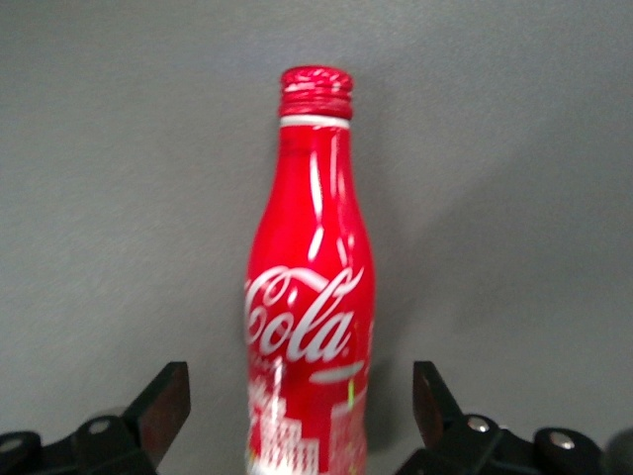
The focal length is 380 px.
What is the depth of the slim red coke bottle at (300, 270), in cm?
13.6
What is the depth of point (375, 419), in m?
0.188
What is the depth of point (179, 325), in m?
0.178
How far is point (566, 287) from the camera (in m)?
0.184
